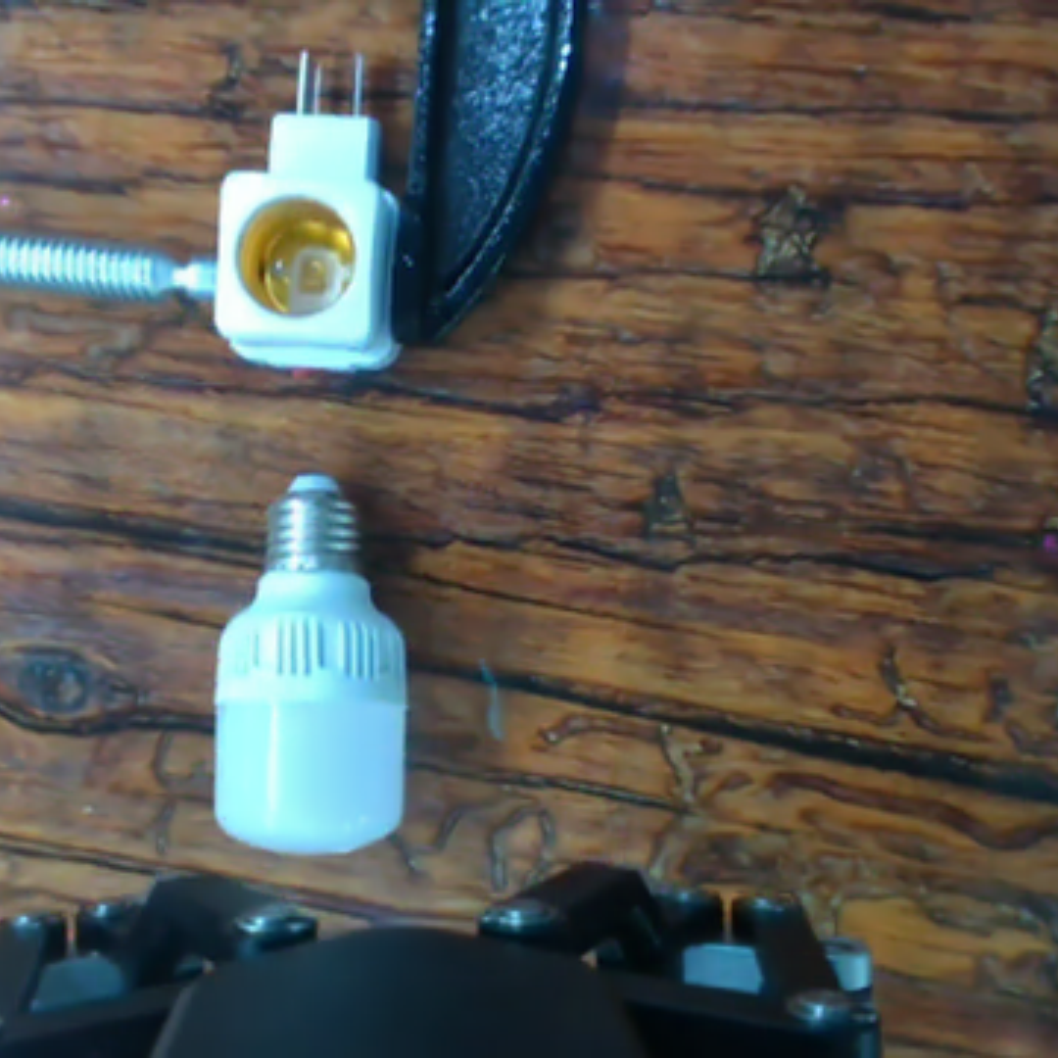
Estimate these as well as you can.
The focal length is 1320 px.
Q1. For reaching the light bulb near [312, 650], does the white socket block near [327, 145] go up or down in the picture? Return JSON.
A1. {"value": "down"}

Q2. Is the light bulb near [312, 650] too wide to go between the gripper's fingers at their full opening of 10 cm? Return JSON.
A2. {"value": false}

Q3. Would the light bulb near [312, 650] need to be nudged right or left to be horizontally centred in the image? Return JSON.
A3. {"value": "right"}

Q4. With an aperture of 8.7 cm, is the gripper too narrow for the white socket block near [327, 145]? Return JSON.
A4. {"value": false}

